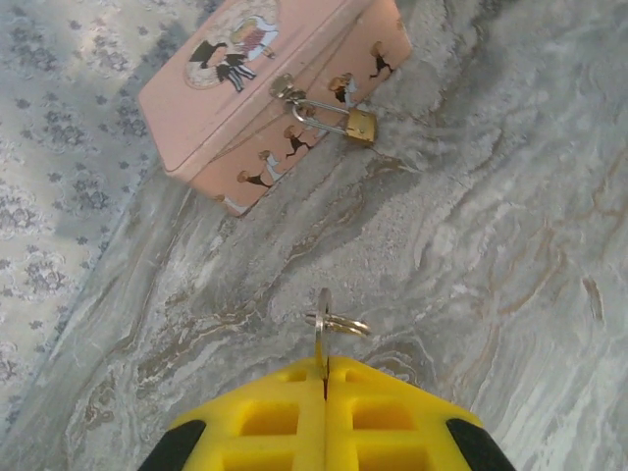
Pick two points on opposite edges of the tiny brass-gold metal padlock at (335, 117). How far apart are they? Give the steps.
True span ≈ 9.7 cm
Opposite edges: (271, 87), (376, 136)
Apparent span = sqrt((376 - 271)^2 + (136 - 87)^2) = 116 px
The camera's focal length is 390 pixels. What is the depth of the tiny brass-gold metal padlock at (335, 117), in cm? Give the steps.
Depth = focal length * true span / apparent span = 390 * 9.7 / 116 = 32.6 cm
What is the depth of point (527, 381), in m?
0.211
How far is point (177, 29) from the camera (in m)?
0.562
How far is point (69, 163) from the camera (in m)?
0.478
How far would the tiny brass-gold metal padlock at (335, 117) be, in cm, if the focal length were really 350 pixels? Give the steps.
Depth = focal length * true span / apparent span = 350 * 9.7 / 116 = 29.3 cm
